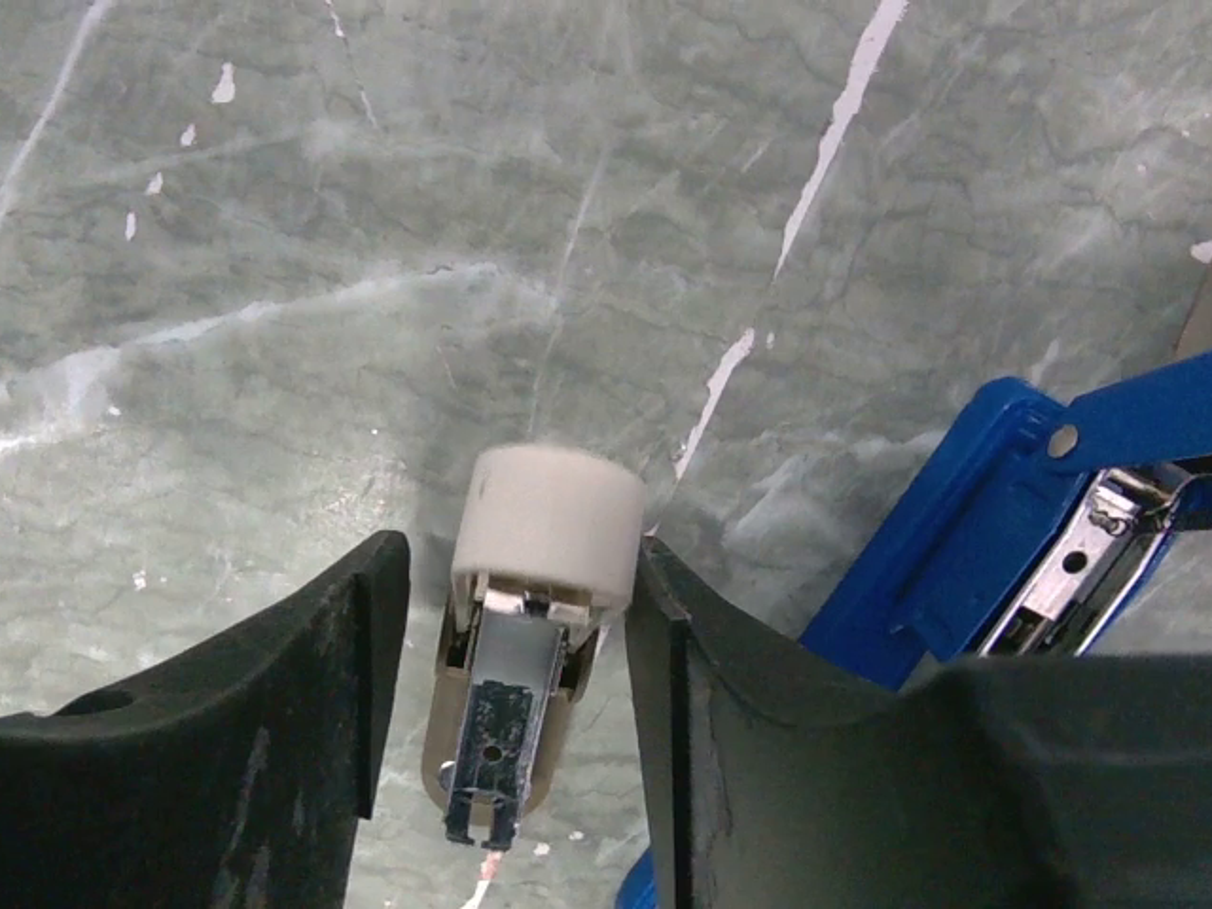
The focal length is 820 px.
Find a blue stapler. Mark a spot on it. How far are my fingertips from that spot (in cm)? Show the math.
Where the fingertips would meet: pixel (515, 554), depth ~ 14.9 cm
Blue stapler: pixel (1059, 491), depth ~ 13.0 cm
Ahead = object depth - fingertip depth = 13.0 - 14.9 = -1.9 cm
Right of the fingertips ~ 8.8 cm
Down from the fingertips ~ -1.2 cm
Total distance = sqrt(ahead**2 + right**2 + down**2) = sqrt((-1.9)**2 + 8.8**2 + (-1.2)**2) = 9.1 cm
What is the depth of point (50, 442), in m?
0.160
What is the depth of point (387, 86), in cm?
13.9
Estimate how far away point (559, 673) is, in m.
0.150
